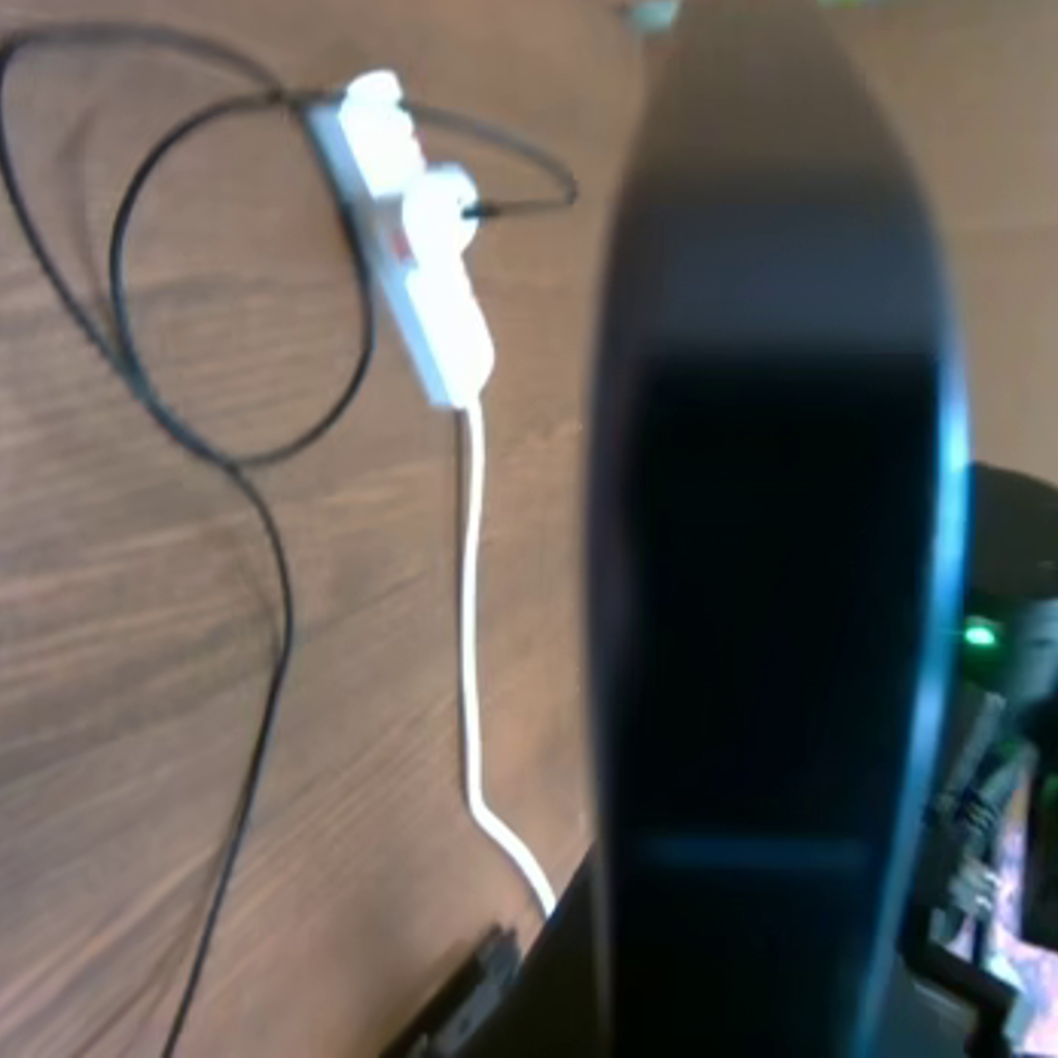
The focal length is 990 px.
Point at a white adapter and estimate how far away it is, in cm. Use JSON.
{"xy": [410, 199], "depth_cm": 55.8}
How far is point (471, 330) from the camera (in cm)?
66.2
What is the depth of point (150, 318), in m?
0.46
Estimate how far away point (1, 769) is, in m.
0.40
